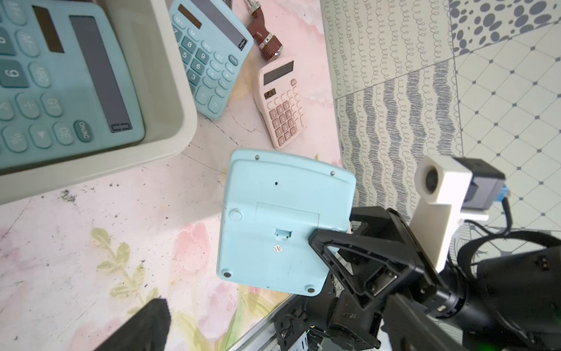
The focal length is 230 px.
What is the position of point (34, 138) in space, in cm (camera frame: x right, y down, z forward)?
(-17.4, -2.4, 16.0)

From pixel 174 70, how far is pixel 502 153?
61.9 centimetres

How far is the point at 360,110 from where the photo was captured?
2.198 feet

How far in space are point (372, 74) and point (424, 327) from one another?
0.662 m

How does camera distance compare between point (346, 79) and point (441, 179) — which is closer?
point (441, 179)

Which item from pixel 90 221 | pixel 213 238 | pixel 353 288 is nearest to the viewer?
pixel 353 288

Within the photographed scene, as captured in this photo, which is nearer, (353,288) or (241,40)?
(353,288)

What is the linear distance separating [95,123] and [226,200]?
12.8 centimetres

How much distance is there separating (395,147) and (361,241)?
1.655 feet

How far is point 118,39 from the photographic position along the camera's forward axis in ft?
0.731

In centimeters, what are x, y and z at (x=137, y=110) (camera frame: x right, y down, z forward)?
(-14.3, -6.0, 22.9)

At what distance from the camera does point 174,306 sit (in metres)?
0.305

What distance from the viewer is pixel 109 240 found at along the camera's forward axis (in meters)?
0.259

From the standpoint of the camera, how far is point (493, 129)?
1.589 feet

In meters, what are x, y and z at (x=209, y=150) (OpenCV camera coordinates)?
(-0.111, -0.036, 0.358)

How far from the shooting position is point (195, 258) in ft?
1.083

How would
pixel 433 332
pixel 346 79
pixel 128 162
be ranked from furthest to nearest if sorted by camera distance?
pixel 346 79
pixel 128 162
pixel 433 332

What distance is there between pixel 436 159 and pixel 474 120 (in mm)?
444

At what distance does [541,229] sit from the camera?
0.461 meters

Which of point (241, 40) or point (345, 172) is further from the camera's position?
point (241, 40)

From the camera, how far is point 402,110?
59.5 centimetres

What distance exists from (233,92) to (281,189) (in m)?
0.257

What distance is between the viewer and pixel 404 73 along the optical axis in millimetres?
579
